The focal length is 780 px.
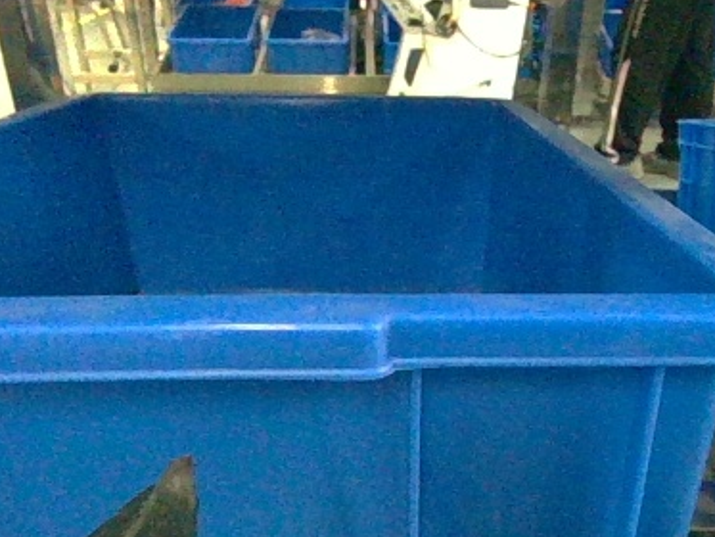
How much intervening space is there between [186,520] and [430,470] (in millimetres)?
131

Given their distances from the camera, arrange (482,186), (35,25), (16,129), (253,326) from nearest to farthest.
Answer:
1. (253,326)
2. (16,129)
3. (482,186)
4. (35,25)

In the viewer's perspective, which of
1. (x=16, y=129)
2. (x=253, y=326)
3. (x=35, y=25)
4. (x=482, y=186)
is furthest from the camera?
(x=35, y=25)

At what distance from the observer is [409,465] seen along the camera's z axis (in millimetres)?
217

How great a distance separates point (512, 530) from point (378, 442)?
0.054m

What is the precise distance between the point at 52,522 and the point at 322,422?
8.8 cm

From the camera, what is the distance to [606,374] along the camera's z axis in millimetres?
207

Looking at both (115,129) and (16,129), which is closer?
(16,129)

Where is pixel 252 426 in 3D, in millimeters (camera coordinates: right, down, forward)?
(-28, 43, 213)

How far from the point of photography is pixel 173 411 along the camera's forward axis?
0.212m

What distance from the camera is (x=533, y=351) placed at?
0.200 meters

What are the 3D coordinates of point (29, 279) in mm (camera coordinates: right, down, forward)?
(-209, 8, 524)

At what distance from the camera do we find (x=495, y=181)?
61.6cm

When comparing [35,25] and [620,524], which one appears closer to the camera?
[620,524]

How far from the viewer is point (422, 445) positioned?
0.215 meters

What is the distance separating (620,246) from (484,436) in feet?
0.445

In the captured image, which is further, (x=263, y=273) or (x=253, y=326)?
(x=263, y=273)

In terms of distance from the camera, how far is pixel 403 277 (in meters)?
0.695

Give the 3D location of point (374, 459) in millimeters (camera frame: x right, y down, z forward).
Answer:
(5, 54, 217)

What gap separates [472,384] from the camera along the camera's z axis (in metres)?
0.207

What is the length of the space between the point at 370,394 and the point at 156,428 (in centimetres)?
5.9

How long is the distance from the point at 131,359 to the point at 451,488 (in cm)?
9.6

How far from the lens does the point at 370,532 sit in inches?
8.94
